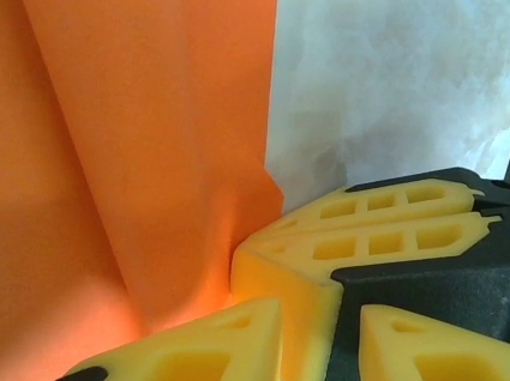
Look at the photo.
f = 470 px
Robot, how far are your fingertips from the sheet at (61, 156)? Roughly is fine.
Around 6 cm to the sheet at (61, 156).
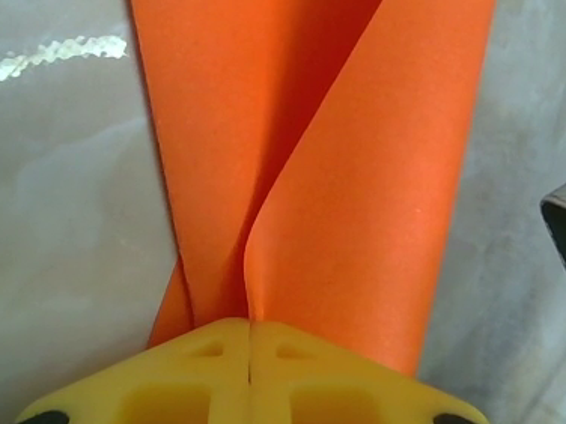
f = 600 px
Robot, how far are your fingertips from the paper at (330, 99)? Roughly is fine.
Around 4 cm to the paper at (330, 99).
